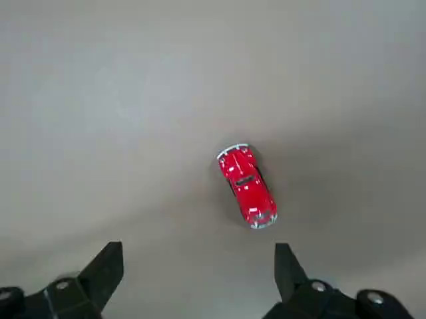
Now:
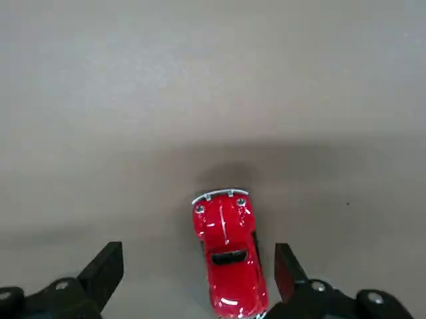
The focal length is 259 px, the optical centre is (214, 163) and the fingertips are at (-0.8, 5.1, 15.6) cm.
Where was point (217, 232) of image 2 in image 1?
[235, 170]
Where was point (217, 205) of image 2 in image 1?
[232, 155]
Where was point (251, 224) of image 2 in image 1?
[254, 162]
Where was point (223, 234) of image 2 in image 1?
[239, 170]
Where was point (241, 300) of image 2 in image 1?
[258, 206]
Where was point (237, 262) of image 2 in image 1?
[250, 182]
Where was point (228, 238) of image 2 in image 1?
[242, 171]
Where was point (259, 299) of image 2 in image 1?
[269, 204]
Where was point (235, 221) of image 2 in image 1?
[244, 161]
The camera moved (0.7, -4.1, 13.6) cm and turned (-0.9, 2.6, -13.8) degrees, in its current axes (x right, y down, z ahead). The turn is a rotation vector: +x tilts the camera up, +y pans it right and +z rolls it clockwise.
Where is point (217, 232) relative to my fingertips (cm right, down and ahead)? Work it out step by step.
Same point in image 1: (235, 170)
Lens distortion: small
Corrected for the turn = (235, 170) rotated by (0.9, -2.6, 13.8) degrees = (222, 169)
Disparity in y = 169 − 232 = -63 px
Pixels from centre = 169 − 163 = 6 px
Depth = (focal length × move down − pixels from centre × move ahead) ÷ disparity = (259 × (-4.1) − 6 × 13.6) ÷ (-63) = (-1061.9 − 81.6) ÷ (-63) = -1143.5 ÷ (-63) = 18.2 cm
Right of the camera = (x − centre x) × depth ÷ focal length = (217 − 214) × 18.2 ÷ 259 = 0.2 cm
Down from the camera = (y − centre y) × depth ÷ focal length = (232 − 163) × 18.2 ÷ 259 = 4.8 cm
Offset = (right, down, depth) − fingertips = (0.2, 4.8, 18.2) − (-0.8, 5.1, 15.6) = (1.0, -0.3, 2.6) cm
If I closed now, would that point be between the fingertips? no
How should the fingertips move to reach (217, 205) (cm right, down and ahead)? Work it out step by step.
Same point in image 1: (232, 155)
Lens distortion: small
Corrected for the turn = (232, 155) rotated by (0.9, -2.6, 13.8) degrees = (222, 154)
Disparity in y = 154 − 205 = -51 px
Pixels from centre = 154 − 163 = -9 px
Depth = (focal length × move down − pixels from centre × move ahead) ÷ disparity = (259 × (-4.1) − (-9) × 13.6) ÷ (-51) = (-1061.9 − (-122.4)) ÷ (-51) = -939.5 ÷ (-51) = 18.4 cm
Right of the camera = (x − centre x) × depth ÷ focal length = (217 − 214) × 18.4 ÷ 259 = 0.2 cm
Down from the camera = (y − centre y) × depth ÷ focal length = (205 − 163) × 18.4 ÷ 259 = 3.0 cm
Offset = (right, down, depth) − fingertips = (0.2, 3.0, 18.4) − (-0.8, 5.1, 15.6) = (1.0, -2.1, 2.8) cm
If I closed now, would that point be between the fingertips? no
